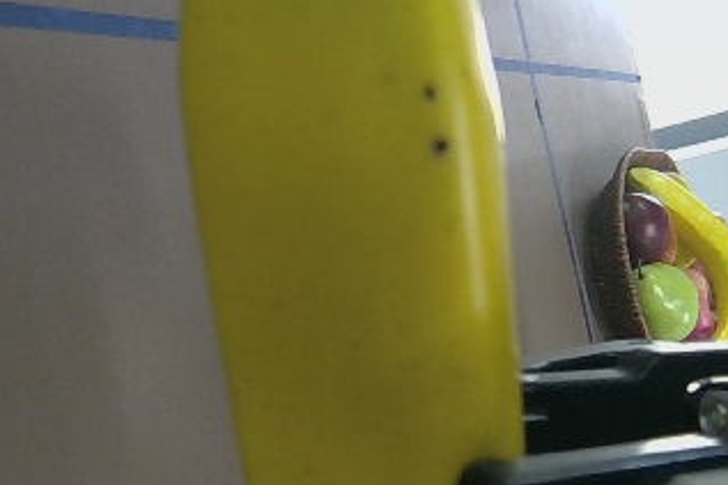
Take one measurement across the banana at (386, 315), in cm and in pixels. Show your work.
Physical size ≈ 3.5 cm
Edge pixels: (222, 339), (511, 298)
Size in the image = sqrt((511 - 222)^2 + (339 - 298)^2) = 292 px
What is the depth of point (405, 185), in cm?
11.6
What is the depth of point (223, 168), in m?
0.122
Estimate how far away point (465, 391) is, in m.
0.122
